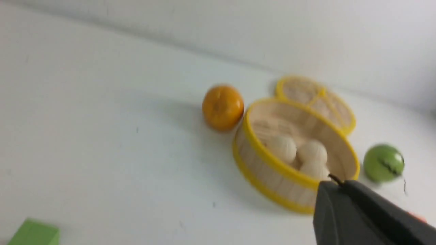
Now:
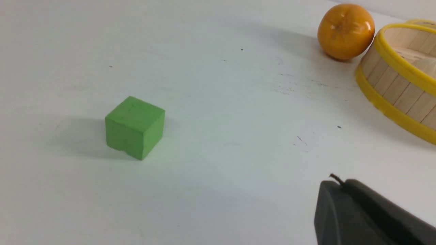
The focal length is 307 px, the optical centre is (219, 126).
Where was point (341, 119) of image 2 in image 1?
[216, 194]
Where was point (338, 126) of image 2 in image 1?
[213, 203]
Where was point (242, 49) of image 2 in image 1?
[135, 130]
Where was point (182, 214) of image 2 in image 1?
out of view
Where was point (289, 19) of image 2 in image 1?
[180, 88]
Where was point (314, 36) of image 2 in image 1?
[199, 107]
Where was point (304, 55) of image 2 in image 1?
[191, 129]
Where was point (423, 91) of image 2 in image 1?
[273, 168]
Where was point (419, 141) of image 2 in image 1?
[275, 203]
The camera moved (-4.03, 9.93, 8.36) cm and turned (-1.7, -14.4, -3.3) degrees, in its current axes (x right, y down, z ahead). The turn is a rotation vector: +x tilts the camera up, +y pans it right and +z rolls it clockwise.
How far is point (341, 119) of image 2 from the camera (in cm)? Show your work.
Match in image 1: (216, 194)
Lens distortion: small
With the camera's turn undone = (216, 194) rotated by (1.7, 14.4, 3.3) degrees = (291, 188)
Parallax in y = 188 - 119 = 69 px
Pixels from centre = 188 - 126 = 62 px
Depth = (focal length * move down - pixels from centre * move ahead) / parallax = (307 * 9.93 - 62 * 8.36) / 69 = (3048.51 - 518.32) / 69 = 2530.19 / 69 = 36.7 cm
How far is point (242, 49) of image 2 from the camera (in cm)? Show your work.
Match in image 1: (135, 130)
Lens distortion: small
With the camera's turn undone = (135, 130) rotated by (1.7, 14.4, 3.3) degrees = (214, 118)
Parallax in y = 118 - 49 = 69 px
Pixels from centre = 118 - 126 = -8 px
Depth = (focal length * move down - pixels from centre * move ahead) / parallax = (307 * 9.93 - (-8) * 8.36) / 69 = (3048.51 - (-66.88)) / 69 = 3115.39 / 69 = 45.2 cm
